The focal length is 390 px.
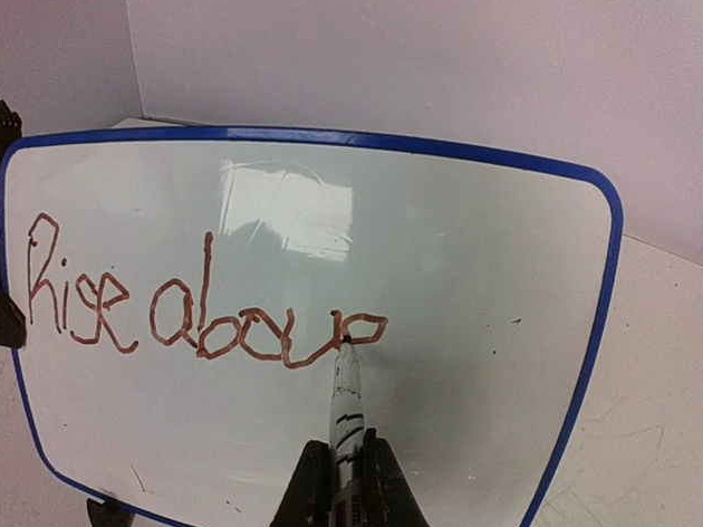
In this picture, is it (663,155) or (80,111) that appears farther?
(80,111)

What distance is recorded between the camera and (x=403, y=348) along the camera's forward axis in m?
0.14

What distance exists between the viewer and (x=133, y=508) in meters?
0.17

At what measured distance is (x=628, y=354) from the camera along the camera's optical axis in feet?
0.99

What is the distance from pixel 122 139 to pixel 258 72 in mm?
524

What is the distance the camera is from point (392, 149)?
0.13 meters

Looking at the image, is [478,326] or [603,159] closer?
[478,326]

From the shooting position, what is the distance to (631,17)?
31.4 cm

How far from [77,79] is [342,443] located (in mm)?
812

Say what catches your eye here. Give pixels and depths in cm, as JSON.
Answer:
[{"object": "white marker", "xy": [347, 396], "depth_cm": 11.0}]

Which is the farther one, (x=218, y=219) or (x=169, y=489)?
(x=169, y=489)

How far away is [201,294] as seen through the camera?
145 mm

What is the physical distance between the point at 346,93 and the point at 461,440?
0.52m

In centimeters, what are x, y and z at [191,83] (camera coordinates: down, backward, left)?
(-35.0, -64.7, 30.9)

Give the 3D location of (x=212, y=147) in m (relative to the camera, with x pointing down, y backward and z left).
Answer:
(-0.044, -0.134, 0.052)

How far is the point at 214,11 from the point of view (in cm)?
53.2

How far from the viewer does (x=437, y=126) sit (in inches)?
20.65

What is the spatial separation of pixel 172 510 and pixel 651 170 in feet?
2.08
